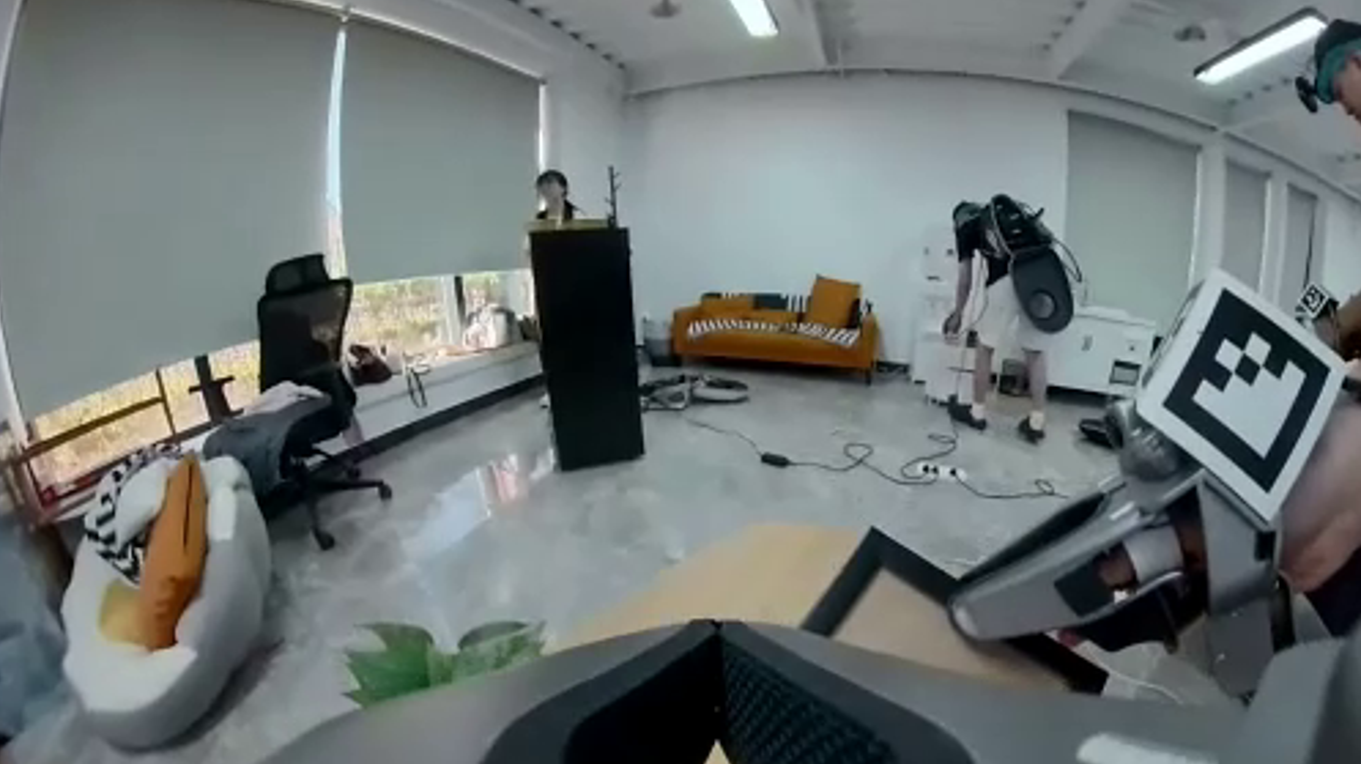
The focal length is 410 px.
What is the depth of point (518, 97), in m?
2.44
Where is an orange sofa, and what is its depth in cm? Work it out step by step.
Location: (770, 329)
Edges: (673, 313), (881, 329)
Size in the image = √((881 - 673)² + (329 - 313)²) = 209 px
Actual size ≈ 172.5 cm
Depth = focal length · actual size / size in the image = 410 · 172.5 / 209 = 338.4 cm
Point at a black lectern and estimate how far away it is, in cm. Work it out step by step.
Location: (590, 346)
Edges: (577, 224), (601, 464)
Size in the image = √((601 - 577)² + (464 - 224)²) = 241 px
Actual size ≈ 102.7 cm
Depth = focal length · actual size / size in the image = 410 · 102.7 / 241 = 174.7 cm
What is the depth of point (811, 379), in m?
3.24
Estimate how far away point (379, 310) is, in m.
2.00
